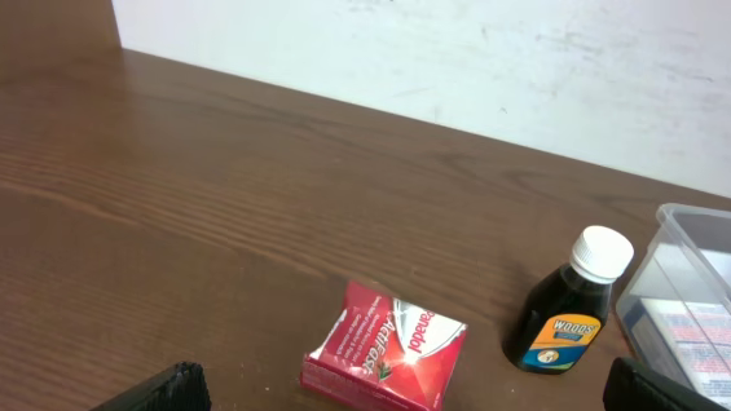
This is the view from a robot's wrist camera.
From fingertips to the red box at (381, 366), what's the distance?
[A] 3.8 inches [B] 6.0 inches [C] 2.3 inches
Answer: [B]
From fingertips to the container at (710, 309), what's the distance?
[A] 25.1 inches [B] 11.6 inches
Answer: [B]
From fingertips to the white cap at (602, 251), what's the distance?
[A] 4.7 inches [B] 7.2 inches
Answer: [B]
From fingertips to the small dark bottle at (564, 314), what's the distance?
[A] 7.7 inches [B] 3.6 inches
Answer: [A]
